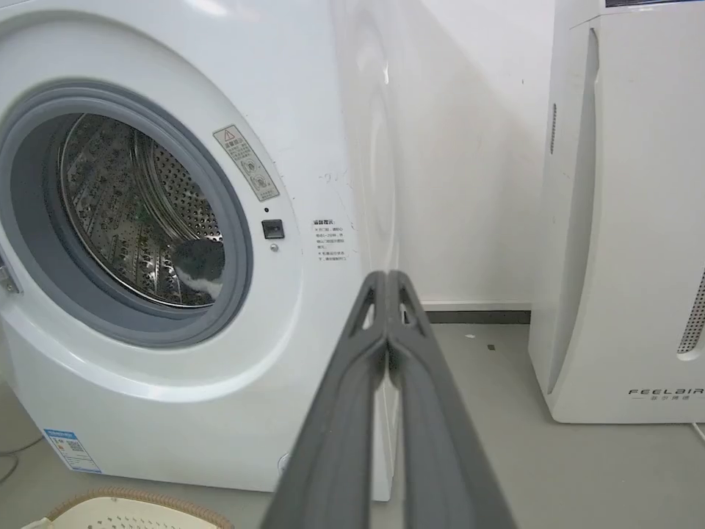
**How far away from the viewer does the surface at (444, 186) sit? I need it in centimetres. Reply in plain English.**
In this image, the depth of the surface at (444, 186) is roughly 85.3 centimetres.

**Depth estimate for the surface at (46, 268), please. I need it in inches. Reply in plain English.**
The surface at (46, 268) is at a depth of 20.3 inches.

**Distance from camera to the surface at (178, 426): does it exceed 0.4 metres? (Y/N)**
Y

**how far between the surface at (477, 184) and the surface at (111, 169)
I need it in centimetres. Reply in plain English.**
The 3D distance between the surface at (477, 184) and the surface at (111, 169) comes to 70.9 centimetres.

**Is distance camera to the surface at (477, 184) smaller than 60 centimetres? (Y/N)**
N

